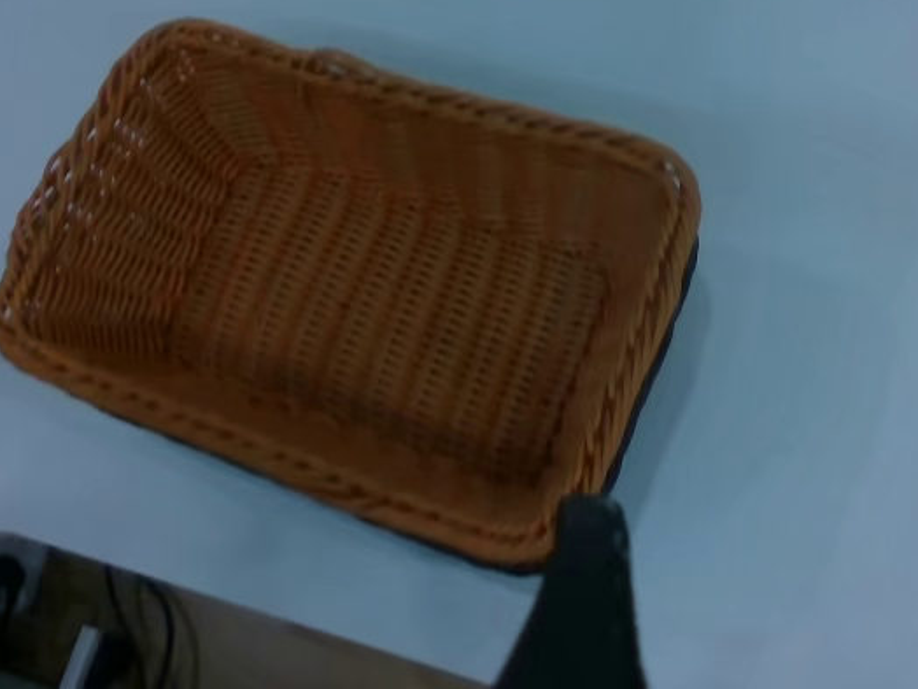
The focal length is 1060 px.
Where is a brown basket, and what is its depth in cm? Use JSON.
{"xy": [368, 286], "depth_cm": 59.5}
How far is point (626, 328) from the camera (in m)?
0.457
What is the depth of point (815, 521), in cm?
54.4
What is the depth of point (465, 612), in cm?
56.3
